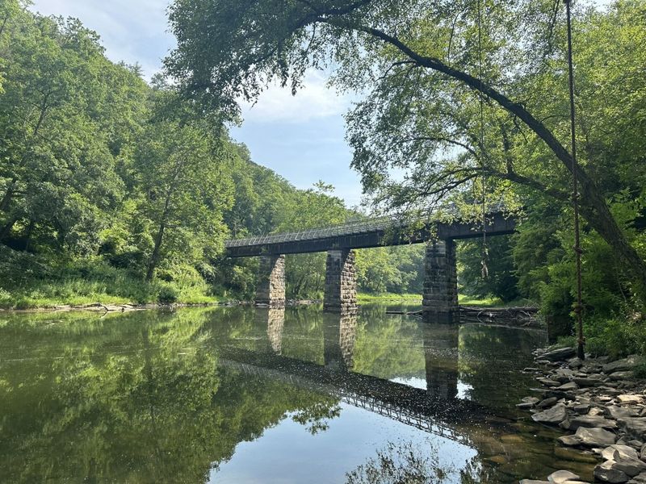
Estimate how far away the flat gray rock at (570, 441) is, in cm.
641.8
